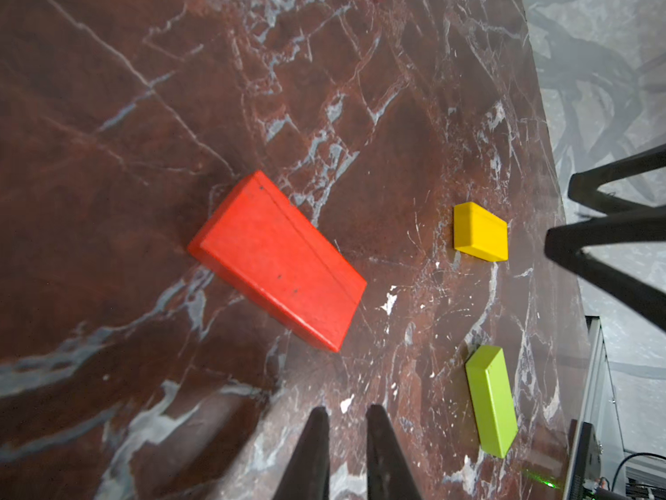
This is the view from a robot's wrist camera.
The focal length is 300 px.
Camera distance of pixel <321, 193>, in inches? 5.1
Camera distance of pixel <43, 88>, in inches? 3.0
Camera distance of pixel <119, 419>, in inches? 3.1
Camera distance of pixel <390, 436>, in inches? 3.1
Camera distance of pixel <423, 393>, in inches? 6.4
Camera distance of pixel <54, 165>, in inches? 3.0
